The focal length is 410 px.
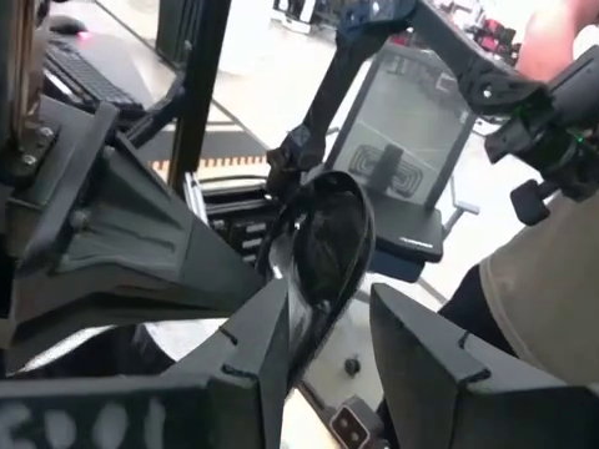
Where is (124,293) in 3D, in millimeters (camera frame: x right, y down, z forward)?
(-51, 20, 117)

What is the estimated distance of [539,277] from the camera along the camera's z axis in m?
0.682

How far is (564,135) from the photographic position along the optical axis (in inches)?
19.40

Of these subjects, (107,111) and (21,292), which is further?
(107,111)

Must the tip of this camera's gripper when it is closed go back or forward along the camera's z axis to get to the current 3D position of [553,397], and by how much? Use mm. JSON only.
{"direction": "back", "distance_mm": 67}

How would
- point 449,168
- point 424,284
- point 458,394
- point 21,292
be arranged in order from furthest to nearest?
1. point 424,284
2. point 449,168
3. point 21,292
4. point 458,394

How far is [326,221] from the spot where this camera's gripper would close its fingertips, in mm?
37

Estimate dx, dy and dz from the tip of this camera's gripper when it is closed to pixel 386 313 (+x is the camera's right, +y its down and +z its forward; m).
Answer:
(0.010, 0.000, -0.019)

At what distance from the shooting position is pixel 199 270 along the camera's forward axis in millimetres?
127

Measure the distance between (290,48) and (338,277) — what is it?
5.562 meters

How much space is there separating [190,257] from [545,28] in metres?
0.620

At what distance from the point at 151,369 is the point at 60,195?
0.691ft

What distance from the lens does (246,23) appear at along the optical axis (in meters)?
3.876

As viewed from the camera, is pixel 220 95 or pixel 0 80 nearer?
pixel 0 80

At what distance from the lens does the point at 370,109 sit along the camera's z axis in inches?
65.07

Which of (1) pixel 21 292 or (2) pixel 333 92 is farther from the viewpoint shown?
(2) pixel 333 92

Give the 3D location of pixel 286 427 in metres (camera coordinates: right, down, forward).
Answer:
(-0.014, 0.220, 0.435)

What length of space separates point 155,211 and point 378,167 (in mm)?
1661

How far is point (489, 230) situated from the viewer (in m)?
2.464

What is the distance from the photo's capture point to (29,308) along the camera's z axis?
10.1 centimetres

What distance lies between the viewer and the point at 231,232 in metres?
0.747

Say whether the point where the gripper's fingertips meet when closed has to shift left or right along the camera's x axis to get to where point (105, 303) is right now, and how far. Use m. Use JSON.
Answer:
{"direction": "left", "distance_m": 0.070}

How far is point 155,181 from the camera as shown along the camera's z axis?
129 mm

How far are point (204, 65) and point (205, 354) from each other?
0.550m

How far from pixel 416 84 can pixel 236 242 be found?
112.7 centimetres

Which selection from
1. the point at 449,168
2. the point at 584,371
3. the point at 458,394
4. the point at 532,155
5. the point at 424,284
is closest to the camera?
the point at 458,394

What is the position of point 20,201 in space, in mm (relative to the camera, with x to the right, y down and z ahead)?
(-67, -5, 95)
